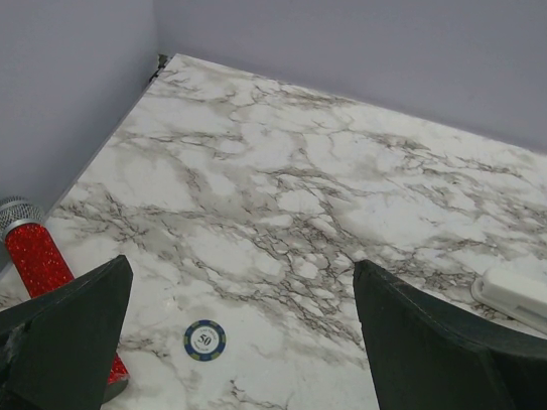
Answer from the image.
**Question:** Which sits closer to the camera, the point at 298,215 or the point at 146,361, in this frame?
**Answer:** point at 146,361

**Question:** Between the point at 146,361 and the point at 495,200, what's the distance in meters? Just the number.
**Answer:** 0.497

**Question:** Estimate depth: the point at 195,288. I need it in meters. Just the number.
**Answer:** 0.400

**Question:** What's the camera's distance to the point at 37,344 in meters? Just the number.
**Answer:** 0.084

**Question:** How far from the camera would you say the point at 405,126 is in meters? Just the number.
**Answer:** 0.639

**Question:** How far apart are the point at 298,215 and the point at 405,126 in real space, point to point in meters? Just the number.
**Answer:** 0.273

